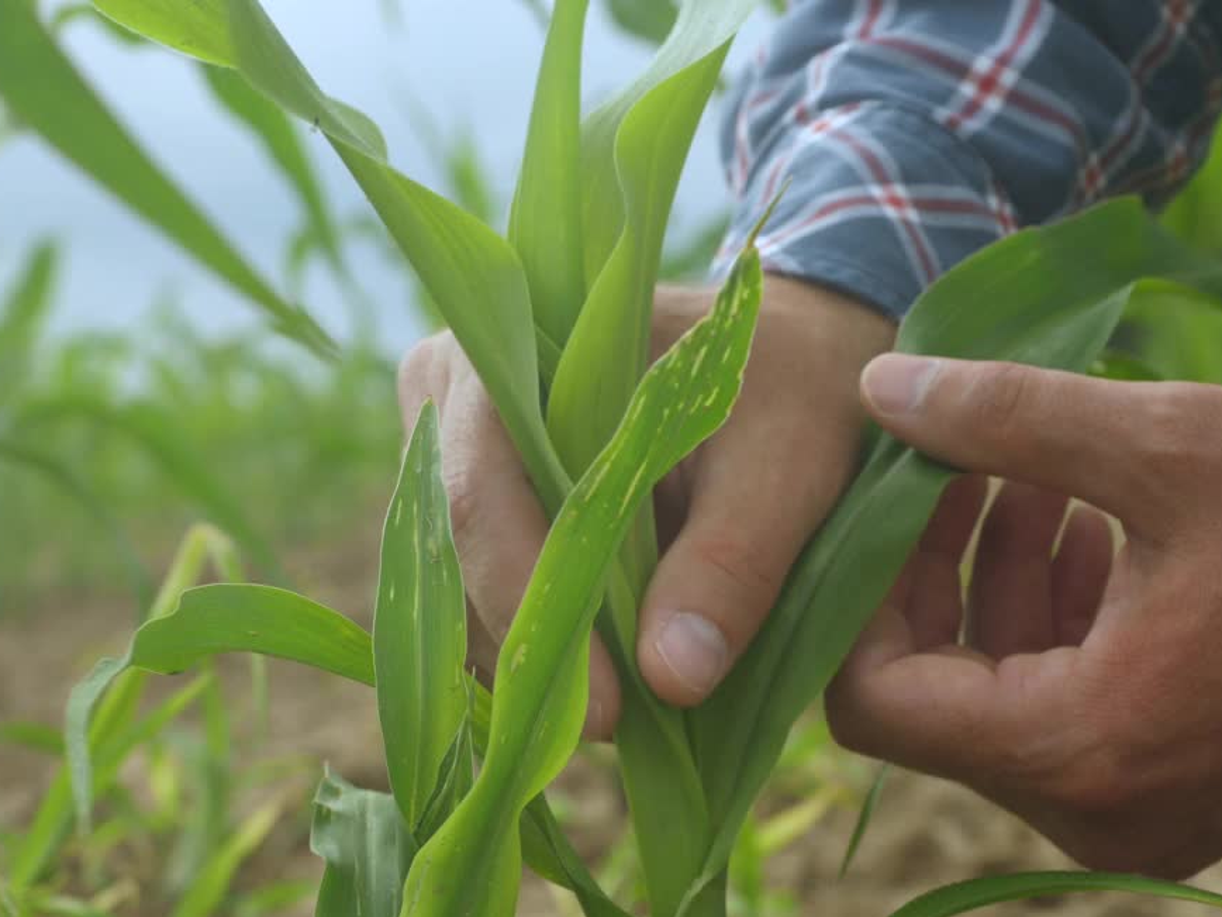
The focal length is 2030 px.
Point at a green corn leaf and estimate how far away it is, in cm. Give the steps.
Position in the image: (903, 486)
Endpoints: (707, 886), (1141, 204)
Span in the image = sqrt((1141 - 707)^2 + (886 - 204)^2) = 808 px
Physical span ≈ 23.6 cm
Depth = focal length * physical span / span in the image = 2030 * 23.6 / 808 = 59.3 cm
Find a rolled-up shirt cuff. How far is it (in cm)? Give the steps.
Position in the image: (870, 203)
Endpoints: (737, 210), (1007, 203)
Span in the image = sqrt((1007 - 737)^2 + (210 - 203)^2) = 270 px
Physical span ≈ 9.0 cm
Depth = focal length * physical span / span in the image = 2030 * 9.0 / 270 = 67.7 cm
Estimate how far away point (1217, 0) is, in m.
0.77
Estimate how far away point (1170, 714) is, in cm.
58.5
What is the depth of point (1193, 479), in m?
0.57
